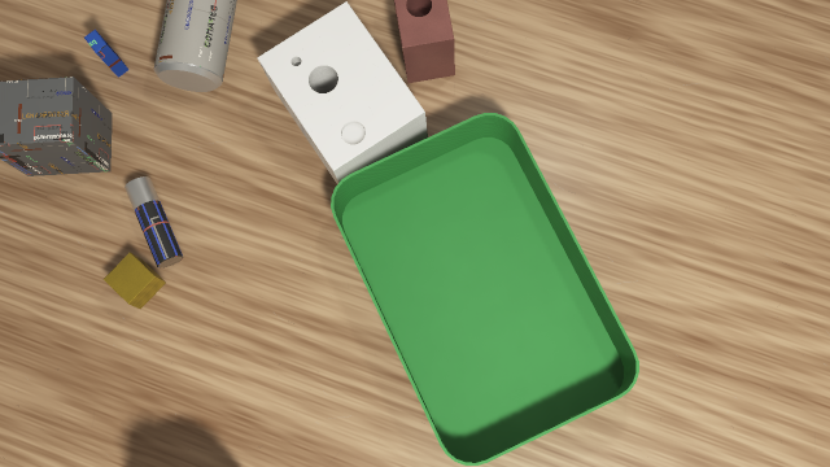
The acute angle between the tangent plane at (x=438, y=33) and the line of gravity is 89 deg.
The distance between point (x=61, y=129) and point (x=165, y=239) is 110 millimetres.
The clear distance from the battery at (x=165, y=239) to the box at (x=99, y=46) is 94 millimetres.
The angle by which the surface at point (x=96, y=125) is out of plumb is 0 deg.
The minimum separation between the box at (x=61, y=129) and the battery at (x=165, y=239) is 24 millimetres.
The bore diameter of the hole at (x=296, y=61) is 8 millimetres.
